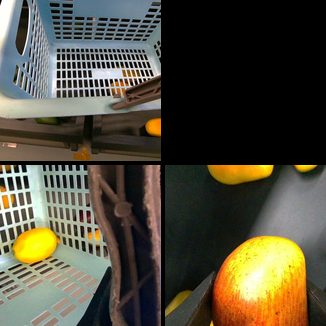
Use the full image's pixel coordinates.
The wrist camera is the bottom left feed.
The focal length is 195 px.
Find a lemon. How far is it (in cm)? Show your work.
Pixel: (34, 244)
Opposite edges: (13, 253), (56, 237)
Span in the image = sqrt((56 - 13)**2 + (253 - 237)**2) = 46 px
Physical span ~ 7.5 cm
Depth = focal length * physical span / span in the image = 195 * 7.5 / 46 = 31.8 cm
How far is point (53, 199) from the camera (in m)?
0.339
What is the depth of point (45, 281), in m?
0.293
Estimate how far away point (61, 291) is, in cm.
27.4
